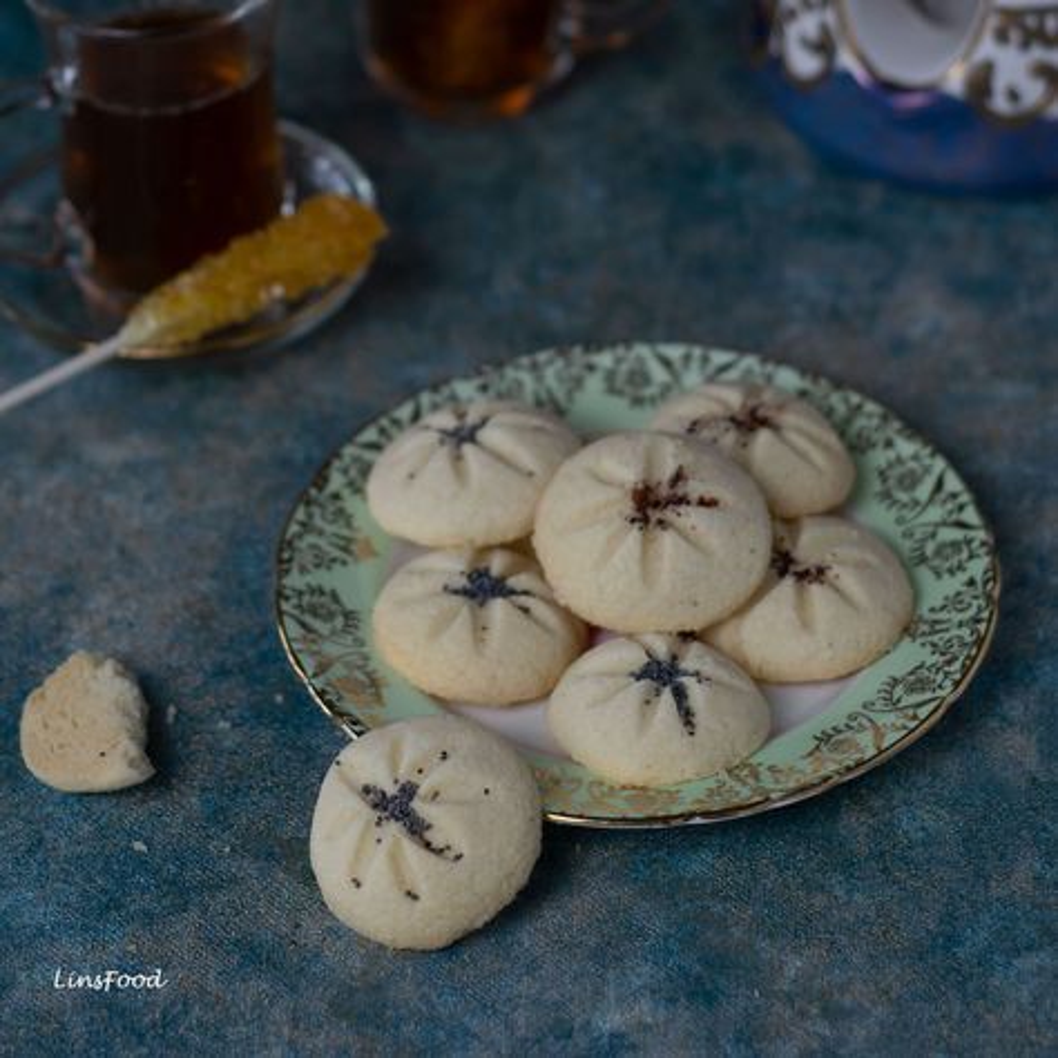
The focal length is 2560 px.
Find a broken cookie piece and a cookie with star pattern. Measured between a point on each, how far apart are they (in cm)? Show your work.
Broken cookie piece: pixel (88, 728), depth ≈ 54.5 cm
Cookie with star pattern: pixel (425, 831), depth ≈ 49.6 cm
Offset in the image plane ≈ 7.5 cm
Depth offset = 54.5 − 49.6 = 4.9 cm
Distance = √(offset in the image plane² + depth offset²) = √(7.5² + 4.9²) = 9.0 cm
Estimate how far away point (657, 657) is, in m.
0.53
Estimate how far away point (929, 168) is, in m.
0.68
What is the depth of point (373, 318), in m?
0.67
